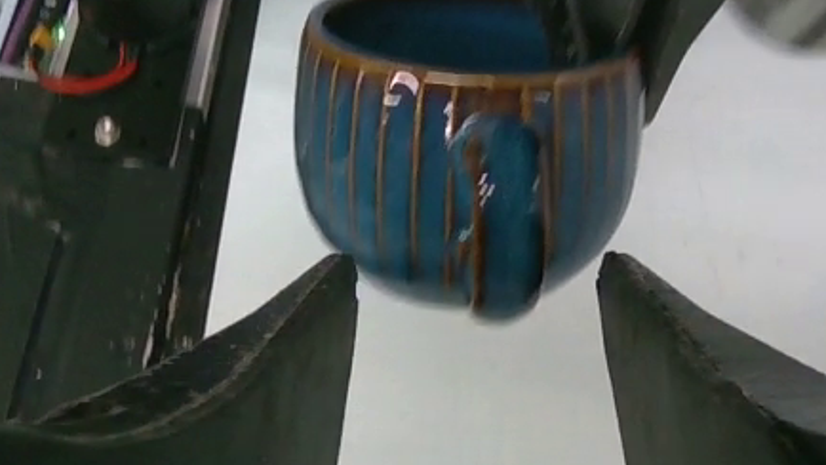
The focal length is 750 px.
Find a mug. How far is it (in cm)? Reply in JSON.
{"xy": [463, 166], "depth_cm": 14.8}
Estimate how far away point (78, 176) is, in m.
0.420
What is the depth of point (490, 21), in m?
0.206
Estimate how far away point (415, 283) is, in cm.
16.0
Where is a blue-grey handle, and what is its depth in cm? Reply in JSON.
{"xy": [497, 147], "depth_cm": 14.7}
